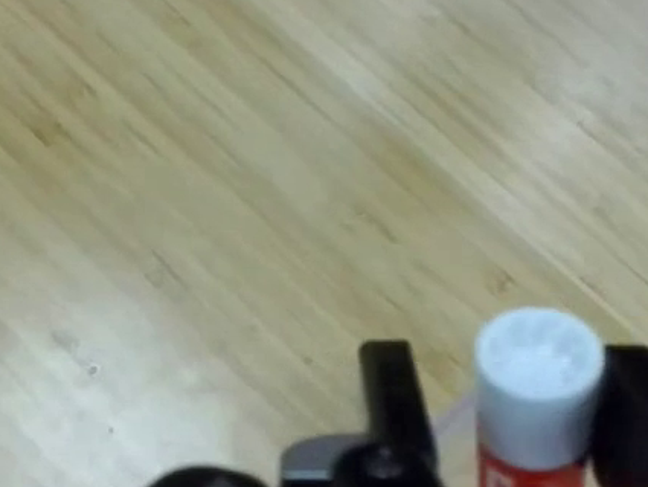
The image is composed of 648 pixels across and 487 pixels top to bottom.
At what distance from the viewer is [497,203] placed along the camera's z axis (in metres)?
0.34

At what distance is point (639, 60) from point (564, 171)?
5.0 centimetres

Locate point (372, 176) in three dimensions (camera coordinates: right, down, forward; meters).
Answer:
(0.015, -0.020, 0.343)

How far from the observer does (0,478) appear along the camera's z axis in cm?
29.9

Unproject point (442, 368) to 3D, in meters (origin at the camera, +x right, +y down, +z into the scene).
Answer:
(0.034, 0.036, 0.319)

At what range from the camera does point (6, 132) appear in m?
0.34

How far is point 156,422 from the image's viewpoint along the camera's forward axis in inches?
12.11

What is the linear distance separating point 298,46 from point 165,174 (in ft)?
0.20

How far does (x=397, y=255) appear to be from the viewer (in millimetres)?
332

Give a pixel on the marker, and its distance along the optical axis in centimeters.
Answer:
(540,390), 15.0 centimeters

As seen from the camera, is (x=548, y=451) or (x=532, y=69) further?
(x=532, y=69)

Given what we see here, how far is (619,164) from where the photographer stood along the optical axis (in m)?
0.35

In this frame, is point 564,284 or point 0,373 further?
point 564,284

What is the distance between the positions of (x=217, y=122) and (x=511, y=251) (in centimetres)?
9.8

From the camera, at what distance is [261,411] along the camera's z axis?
310 mm

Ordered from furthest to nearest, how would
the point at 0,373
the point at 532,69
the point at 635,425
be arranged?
the point at 532,69, the point at 0,373, the point at 635,425

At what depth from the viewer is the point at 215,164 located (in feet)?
1.12

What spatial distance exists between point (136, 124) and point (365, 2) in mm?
86
